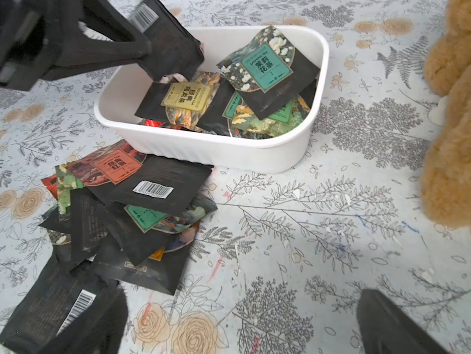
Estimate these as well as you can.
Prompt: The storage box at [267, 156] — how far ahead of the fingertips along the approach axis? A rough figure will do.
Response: 0.14 meters

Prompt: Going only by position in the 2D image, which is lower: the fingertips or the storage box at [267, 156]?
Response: the fingertips

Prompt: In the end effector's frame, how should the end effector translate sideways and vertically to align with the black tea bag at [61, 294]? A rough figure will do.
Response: 0.17 meters left; 0.13 meters down

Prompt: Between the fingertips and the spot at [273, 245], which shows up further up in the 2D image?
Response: the spot at [273, 245]

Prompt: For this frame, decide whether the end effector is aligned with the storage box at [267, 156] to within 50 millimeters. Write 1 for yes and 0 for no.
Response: 1

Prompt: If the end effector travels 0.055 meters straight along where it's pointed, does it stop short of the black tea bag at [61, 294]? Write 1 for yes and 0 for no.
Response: 1

